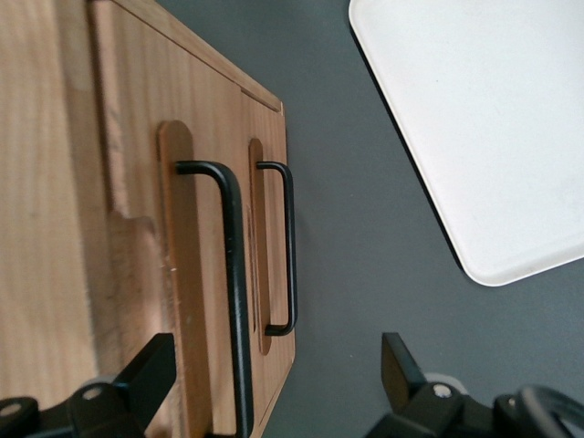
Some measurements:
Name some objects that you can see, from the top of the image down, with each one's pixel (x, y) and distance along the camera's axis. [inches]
- white tray: [485, 98]; 15.4 in
- wooden cabinet: [102, 254]; 5.7 in

